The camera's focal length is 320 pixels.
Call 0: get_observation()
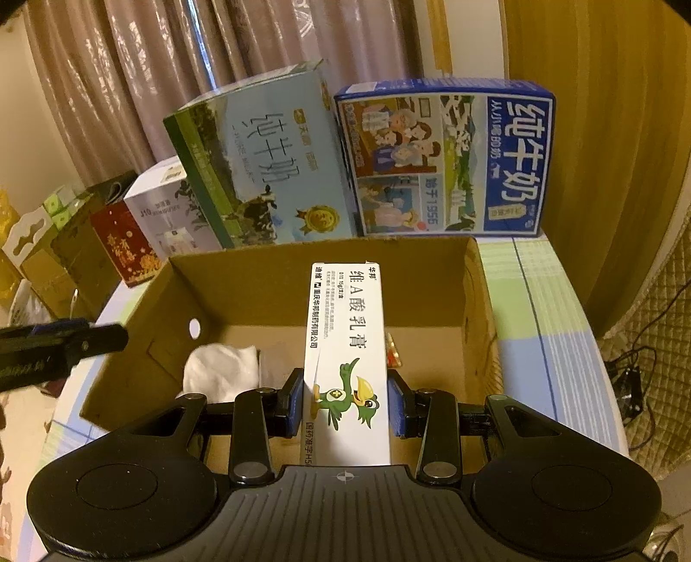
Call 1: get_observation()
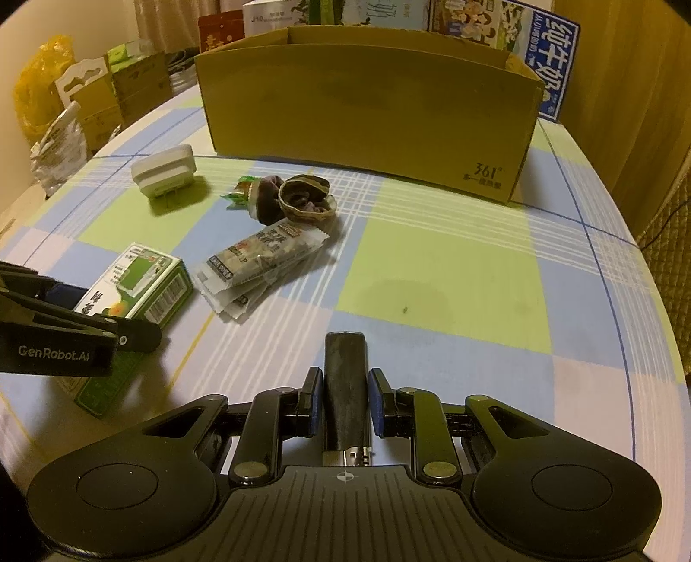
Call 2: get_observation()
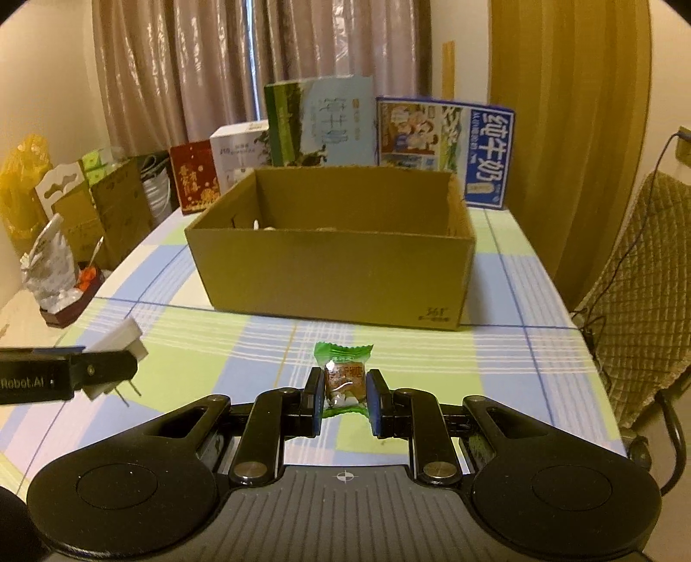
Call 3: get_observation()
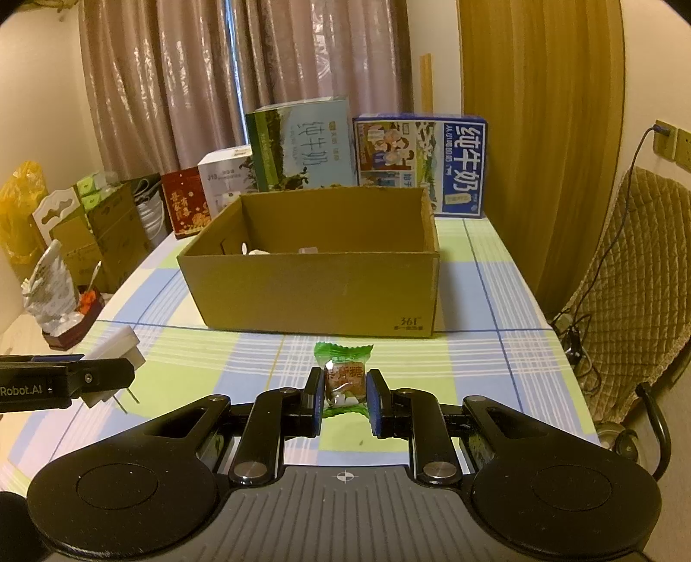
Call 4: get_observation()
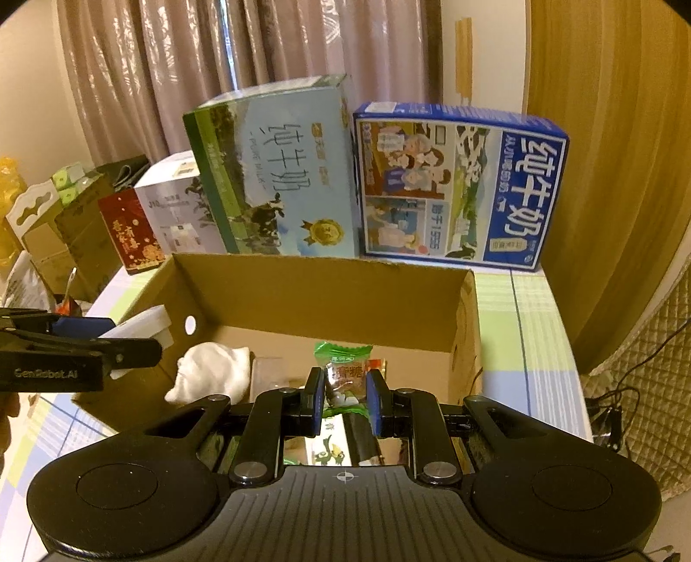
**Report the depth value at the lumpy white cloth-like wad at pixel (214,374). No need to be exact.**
33 cm

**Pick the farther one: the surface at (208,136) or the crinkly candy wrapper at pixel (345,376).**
The surface at (208,136)

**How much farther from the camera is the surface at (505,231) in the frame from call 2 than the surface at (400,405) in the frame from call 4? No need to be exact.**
48 cm

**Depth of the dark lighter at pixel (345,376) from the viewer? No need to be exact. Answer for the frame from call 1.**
15 cm

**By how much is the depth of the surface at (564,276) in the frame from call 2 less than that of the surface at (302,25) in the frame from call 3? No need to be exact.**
22 cm

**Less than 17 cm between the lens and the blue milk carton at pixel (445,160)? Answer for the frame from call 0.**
No

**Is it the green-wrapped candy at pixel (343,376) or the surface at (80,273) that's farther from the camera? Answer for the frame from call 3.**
The surface at (80,273)

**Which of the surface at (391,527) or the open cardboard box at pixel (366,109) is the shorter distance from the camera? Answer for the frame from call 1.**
The surface at (391,527)

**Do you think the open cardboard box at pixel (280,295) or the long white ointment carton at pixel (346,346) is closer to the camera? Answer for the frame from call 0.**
The long white ointment carton

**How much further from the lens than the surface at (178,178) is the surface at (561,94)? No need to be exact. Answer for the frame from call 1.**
16 cm

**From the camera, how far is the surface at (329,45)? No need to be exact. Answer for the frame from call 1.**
21 cm

